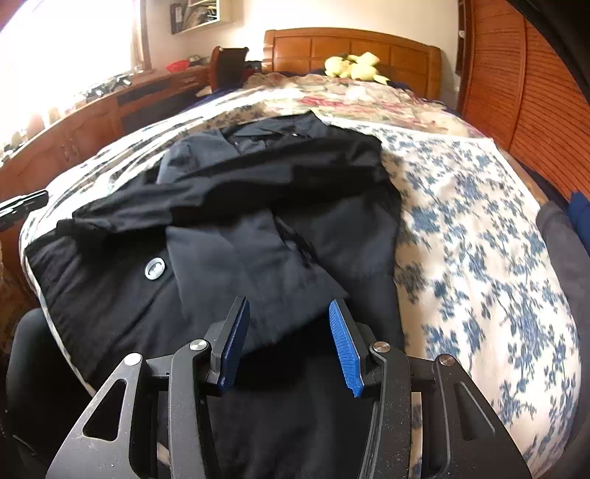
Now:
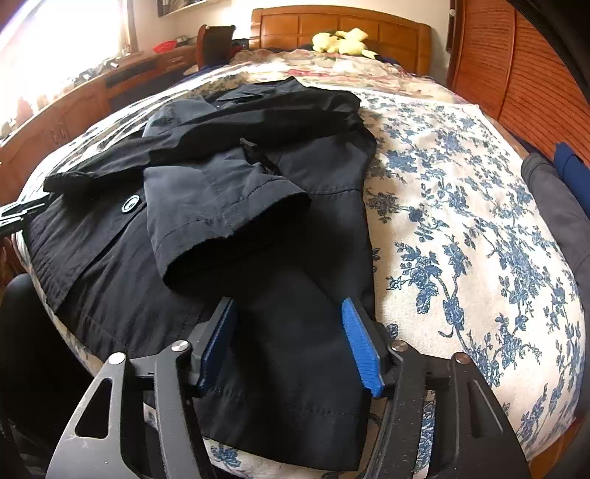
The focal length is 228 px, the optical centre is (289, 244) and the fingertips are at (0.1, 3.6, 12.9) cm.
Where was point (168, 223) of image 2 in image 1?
[208, 317]
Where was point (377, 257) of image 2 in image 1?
[407, 343]
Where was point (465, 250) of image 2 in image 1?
[481, 322]
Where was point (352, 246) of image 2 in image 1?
[384, 333]
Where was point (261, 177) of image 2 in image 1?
[303, 272]
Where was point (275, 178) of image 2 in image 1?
[316, 273]
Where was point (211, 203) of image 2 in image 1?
[251, 295]
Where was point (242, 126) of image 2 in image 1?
[270, 186]
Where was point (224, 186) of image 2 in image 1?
[262, 274]
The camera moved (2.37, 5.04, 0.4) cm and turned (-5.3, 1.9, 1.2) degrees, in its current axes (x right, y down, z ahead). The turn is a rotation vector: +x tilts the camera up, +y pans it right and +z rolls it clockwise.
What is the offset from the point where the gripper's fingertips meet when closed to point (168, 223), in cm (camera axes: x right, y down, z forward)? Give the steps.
In image 1: (208, 317)
Lens distortion: too large to triangulate
Estimated depth: about 13.5 cm
Right of the camera: about -8.0 cm
Down from the camera: about -1.4 cm
Offset = (right, down, depth) - fingertips = (-8.0, -1.4, 13.5) - (0.1, 3.6, 12.9) = (-8.1, -5.0, 0.6) cm
Between the fingers? no
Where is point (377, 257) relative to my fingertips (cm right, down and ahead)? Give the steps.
In image 1: (407, 343)
Lens distortion: too large to triangulate
Estimated depth: about 14.7 cm
Right of the camera: about 6.0 cm
Down from the camera: about 0.9 cm
Offset = (right, down, depth) - fingertips = (6.0, 0.9, 14.7) - (0.1, 3.6, 12.9) = (5.9, -2.7, 1.8) cm
Between the fingers? no
